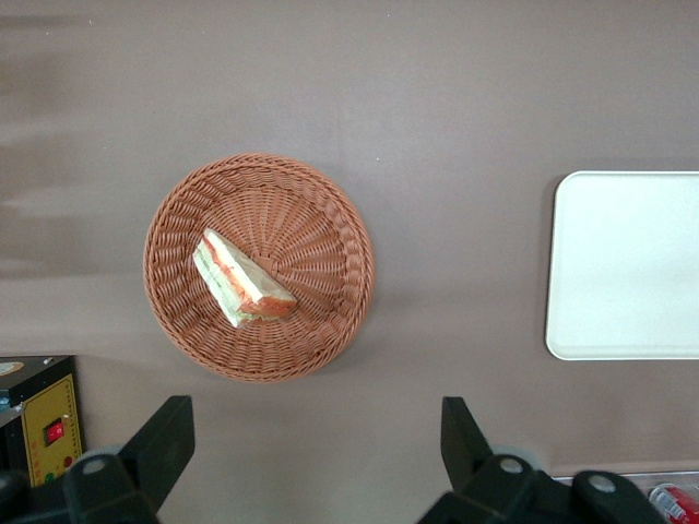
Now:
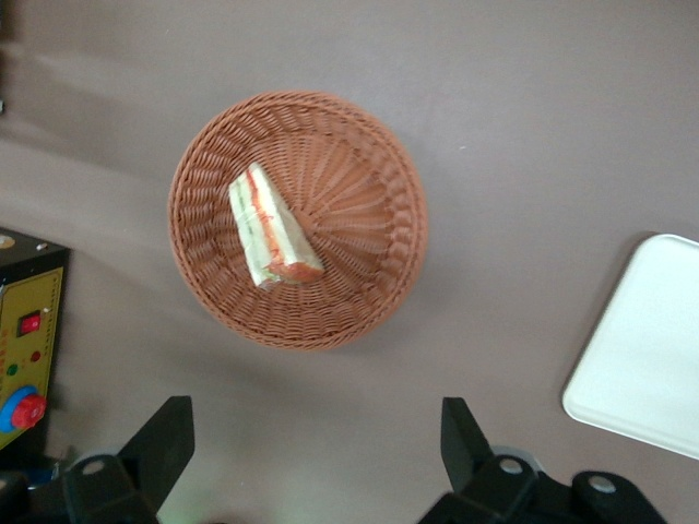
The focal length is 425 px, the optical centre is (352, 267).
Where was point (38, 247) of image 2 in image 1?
[45, 361]
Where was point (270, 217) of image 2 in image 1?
[231, 268]
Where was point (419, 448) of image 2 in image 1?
[439, 434]
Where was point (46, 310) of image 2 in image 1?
[66, 416]
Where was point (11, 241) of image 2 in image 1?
[20, 364]
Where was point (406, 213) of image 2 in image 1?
[347, 228]
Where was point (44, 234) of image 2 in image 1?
[47, 350]
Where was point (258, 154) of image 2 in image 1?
[209, 221]
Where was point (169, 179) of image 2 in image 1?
[142, 267]
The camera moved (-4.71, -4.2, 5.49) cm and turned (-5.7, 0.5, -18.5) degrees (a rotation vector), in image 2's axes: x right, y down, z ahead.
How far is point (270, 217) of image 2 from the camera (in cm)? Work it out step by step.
Match in image 1: (231, 268)
Lens distortion: small
Corrected for the turn = (231, 268) rotated by (5.7, -0.5, 18.5) degrees = (239, 187)
Parallax in x = 239 - 270 = -31 px
Pixels from centre = 239 - 352 = -113 px
Depth = (focal length · move right - pixels from centre · move ahead) / parallax = (425 · (-4.71) - (-113) · 5.49) / (-31) = (-2001.75 - (-620.37)) / (-31) = -1381.38 / (-31) = 44.6 cm
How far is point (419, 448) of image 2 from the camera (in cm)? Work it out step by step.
Match in image 1: (439, 434)
Lens distortion: small
Corrected for the turn = (439, 434) rotated by (5.7, -0.5, 18.5) degrees = (383, 405)
Parallax in y = 405 - 448 = -43 px
Pixels from centre = 405 - 267 = 138 px
Depth = (focal length · move down - pixels from centre · move ahead) / parallax = (425 · (-4.2) - 138 · 5.49) / (-43) = (-1785 - 757.62) / (-43) = -2542.62 / (-43) = 59.1 cm
